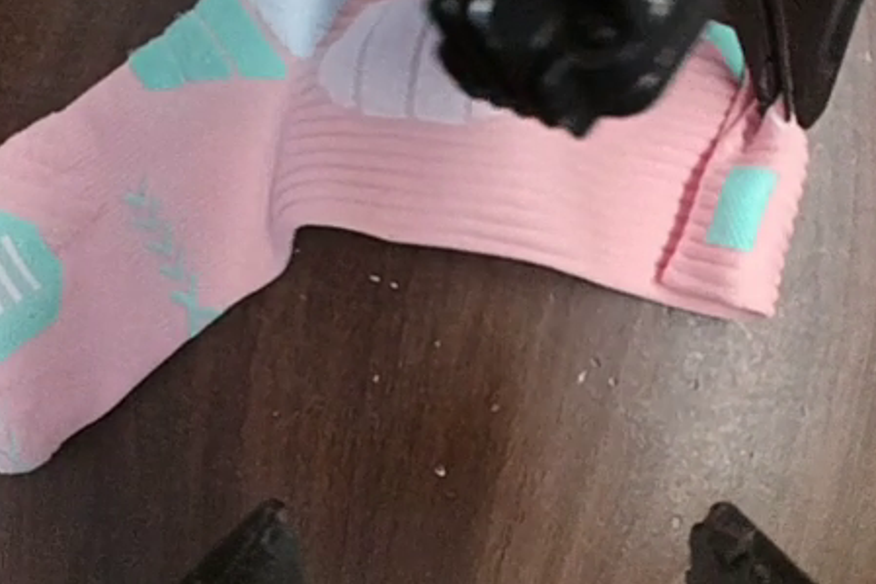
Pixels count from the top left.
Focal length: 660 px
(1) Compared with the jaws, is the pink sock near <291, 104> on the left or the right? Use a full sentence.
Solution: Horizontally, the pink sock near <291, 104> is offset from the gripper to the left.
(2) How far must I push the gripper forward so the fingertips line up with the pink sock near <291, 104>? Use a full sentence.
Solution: In the pointing direction, the distance still to close between the jaws and the pink sock near <291, 104> is 0.117 m.
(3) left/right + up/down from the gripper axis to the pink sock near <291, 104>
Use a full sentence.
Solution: The in-plane displacement from the gripper axis to the pink sock near <291, 104> amounts to 0.060 m to the left and 0.036 m up.
